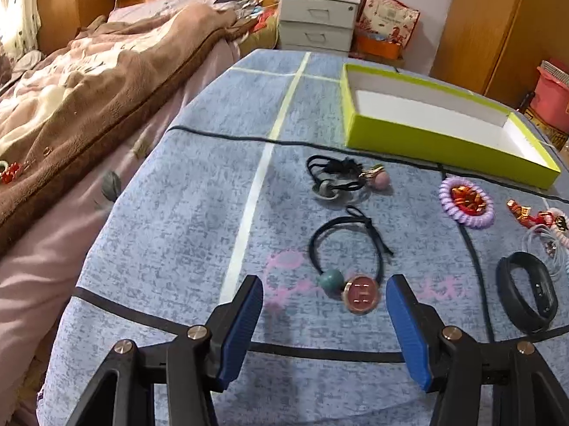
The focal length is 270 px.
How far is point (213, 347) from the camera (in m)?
0.07
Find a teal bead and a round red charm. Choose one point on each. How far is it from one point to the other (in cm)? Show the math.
Teal bead: pixel (332, 281), depth ≈ 13.6 cm
Round red charm: pixel (361, 291), depth ≈ 13.4 cm
Gap across the image ≈ 1.6 cm
Depth gap = 13.6 - 13.4 = 0.2 cm
Distance = √(gap across the image² + depth gap²) = √(1.6² + 0.2²) = 1.6 cm
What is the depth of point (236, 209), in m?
0.16
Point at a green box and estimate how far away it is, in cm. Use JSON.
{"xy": [393, 112], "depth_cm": 28.6}
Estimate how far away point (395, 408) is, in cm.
9.7
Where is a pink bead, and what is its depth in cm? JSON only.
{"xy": [381, 182], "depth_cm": 19.0}
